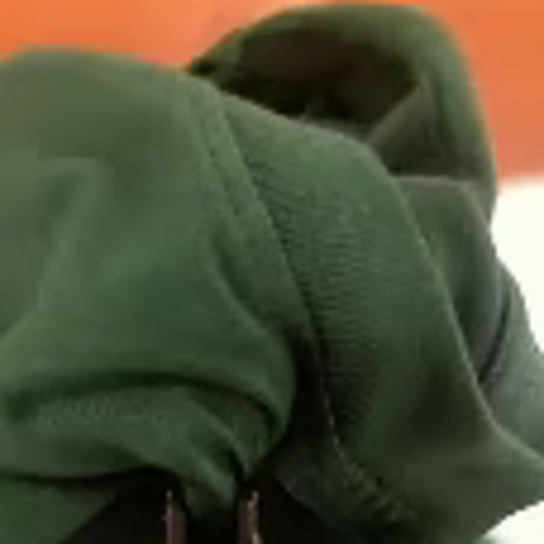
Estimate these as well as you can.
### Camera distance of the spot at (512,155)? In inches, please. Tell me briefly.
The depth of the spot at (512,155) is 31.2 in.

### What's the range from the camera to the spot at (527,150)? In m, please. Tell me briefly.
The camera is separated from the spot at (527,150) by 0.794 m.

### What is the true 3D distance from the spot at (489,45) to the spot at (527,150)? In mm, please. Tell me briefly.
From the spot at (489,45) to the spot at (527,150) it is 82 mm.

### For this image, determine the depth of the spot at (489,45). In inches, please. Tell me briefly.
The spot at (489,45) has a depth from the camera of 29.7 in.

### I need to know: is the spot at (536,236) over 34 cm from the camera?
yes

